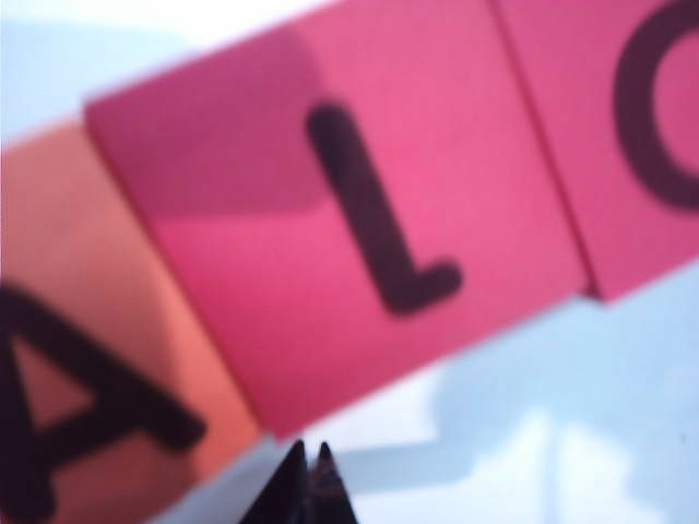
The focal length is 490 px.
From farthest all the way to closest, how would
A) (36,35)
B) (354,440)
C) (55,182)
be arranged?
(354,440), (36,35), (55,182)

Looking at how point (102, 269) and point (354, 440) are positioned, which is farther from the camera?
point (354, 440)

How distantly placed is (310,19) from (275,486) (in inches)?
2.78

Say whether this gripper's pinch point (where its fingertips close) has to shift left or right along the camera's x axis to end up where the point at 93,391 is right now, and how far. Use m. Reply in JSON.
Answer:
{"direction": "left", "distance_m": 0.026}

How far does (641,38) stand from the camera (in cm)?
7.2

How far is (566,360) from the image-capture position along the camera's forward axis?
5.35 inches

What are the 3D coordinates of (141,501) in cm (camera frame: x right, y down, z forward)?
(-3.0, 3.3, 6.8)

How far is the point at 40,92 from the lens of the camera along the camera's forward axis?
0.336 feet

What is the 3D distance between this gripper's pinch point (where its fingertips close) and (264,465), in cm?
3.6

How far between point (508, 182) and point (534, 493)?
4.23 inches

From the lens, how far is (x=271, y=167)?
6.6 centimetres

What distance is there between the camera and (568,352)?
0.444 feet

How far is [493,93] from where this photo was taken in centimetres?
7.0

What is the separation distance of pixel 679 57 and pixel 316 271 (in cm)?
6.2

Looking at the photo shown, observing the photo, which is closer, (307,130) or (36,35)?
(307,130)

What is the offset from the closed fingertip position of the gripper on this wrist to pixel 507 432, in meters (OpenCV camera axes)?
(0.050, 0.009, 0.041)

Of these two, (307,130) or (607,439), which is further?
(607,439)

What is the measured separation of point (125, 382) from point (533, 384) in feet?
0.35

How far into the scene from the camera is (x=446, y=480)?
5.34 inches

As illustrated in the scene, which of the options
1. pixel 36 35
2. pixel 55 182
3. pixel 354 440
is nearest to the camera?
pixel 55 182

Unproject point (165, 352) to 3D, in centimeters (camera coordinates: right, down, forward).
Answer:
(-2.6, 1.2, 6.7)

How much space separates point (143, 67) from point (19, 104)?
26 millimetres

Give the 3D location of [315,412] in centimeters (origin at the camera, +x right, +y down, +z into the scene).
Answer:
(-0.6, 2.2, 7.2)

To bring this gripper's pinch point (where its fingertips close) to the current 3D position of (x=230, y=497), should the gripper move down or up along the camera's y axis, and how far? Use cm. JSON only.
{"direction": "down", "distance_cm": 2.1}

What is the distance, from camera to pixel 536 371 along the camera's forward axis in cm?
13.5

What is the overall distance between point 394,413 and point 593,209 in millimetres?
77

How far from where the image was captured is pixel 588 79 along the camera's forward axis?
2.82 inches
